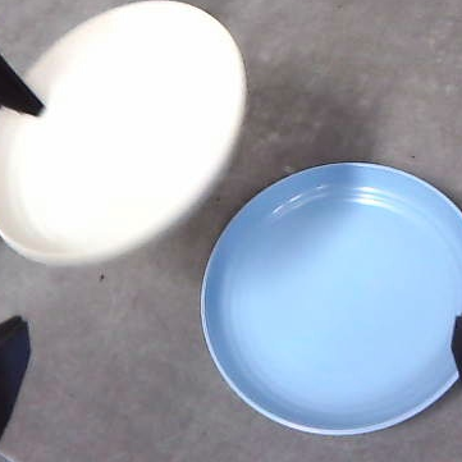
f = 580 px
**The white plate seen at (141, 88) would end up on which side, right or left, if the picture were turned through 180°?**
right

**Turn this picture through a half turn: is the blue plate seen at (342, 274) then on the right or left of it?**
left

